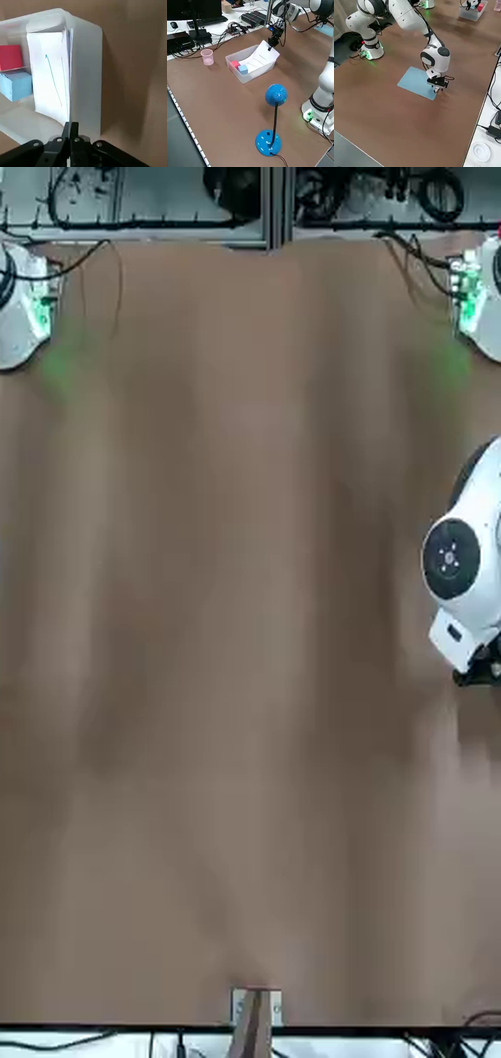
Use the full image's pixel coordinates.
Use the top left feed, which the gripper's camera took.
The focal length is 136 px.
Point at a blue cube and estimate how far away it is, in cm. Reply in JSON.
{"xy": [15, 85], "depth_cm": 33.1}
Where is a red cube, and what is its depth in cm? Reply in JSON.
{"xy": [4, 56], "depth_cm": 33.1}
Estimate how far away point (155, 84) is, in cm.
20.0
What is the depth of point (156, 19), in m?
0.178
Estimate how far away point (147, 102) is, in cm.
21.3
